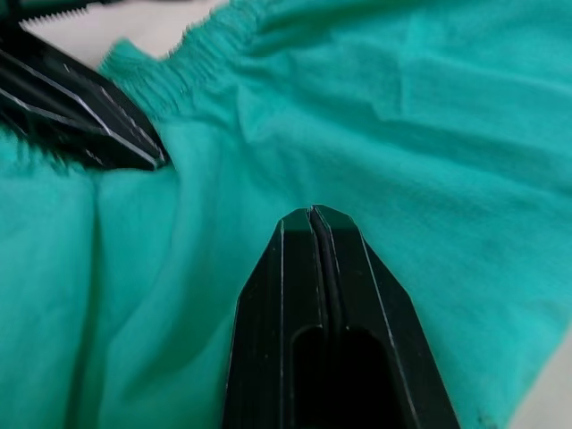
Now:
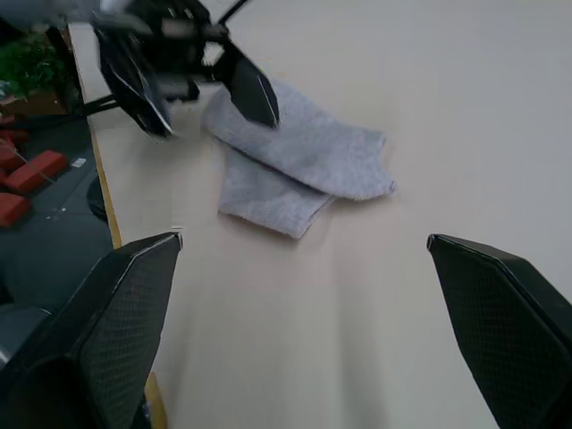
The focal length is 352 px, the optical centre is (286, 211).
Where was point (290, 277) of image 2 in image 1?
out of view
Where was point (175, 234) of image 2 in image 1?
on the gripper
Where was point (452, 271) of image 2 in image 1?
on the gripper
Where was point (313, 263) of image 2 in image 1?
out of view
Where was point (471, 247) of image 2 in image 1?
on the gripper
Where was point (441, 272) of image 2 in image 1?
on the gripper
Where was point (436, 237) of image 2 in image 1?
on the gripper
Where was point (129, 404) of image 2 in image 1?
on the gripper
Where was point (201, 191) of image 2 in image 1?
out of view
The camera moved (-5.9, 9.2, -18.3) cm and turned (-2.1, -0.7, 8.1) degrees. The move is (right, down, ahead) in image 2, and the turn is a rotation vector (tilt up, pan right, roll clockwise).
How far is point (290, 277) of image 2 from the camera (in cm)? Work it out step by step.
In image 1: out of view, so can't triangulate
Depth ~ 18.9 cm
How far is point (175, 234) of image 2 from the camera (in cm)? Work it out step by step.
In image 1: it moves with the camera, so can't triangulate
Depth ~ 10.2 cm
